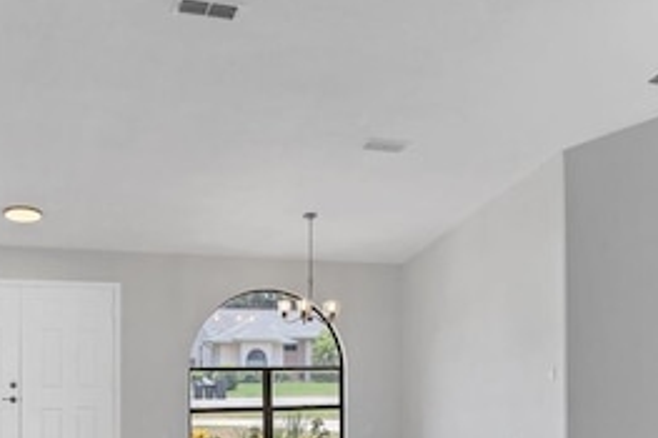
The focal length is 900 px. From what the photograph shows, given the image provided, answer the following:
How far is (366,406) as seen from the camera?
1026 cm

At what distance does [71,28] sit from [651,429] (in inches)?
152

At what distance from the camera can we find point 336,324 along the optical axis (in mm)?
10285

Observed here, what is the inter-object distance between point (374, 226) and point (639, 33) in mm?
4110

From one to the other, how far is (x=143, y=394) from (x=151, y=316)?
82cm

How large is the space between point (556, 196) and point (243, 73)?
3059 mm

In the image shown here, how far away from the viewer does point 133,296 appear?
9.50m

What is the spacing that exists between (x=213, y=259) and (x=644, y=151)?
19.5ft

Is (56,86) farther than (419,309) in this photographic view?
No

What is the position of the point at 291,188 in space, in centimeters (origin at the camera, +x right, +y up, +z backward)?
(-32, 25, -809)

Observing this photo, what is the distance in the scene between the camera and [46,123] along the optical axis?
21.6 feet

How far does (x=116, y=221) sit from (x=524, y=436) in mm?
4288

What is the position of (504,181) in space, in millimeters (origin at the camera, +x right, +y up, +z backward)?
(1595, 324, -8237)

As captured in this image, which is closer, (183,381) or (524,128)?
(524,128)

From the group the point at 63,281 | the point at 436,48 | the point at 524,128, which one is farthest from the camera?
the point at 63,281

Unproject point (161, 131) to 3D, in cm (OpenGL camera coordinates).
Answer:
(-122, 62, -681)

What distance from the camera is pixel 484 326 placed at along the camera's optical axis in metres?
8.73

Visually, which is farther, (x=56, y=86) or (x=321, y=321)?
(x=321, y=321)

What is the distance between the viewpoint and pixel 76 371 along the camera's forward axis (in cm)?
916

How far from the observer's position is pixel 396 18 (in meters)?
5.39

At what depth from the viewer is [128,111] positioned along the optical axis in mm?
6448

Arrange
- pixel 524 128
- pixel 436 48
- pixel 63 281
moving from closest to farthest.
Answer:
pixel 436 48 → pixel 524 128 → pixel 63 281

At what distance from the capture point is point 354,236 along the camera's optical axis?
9.54 m
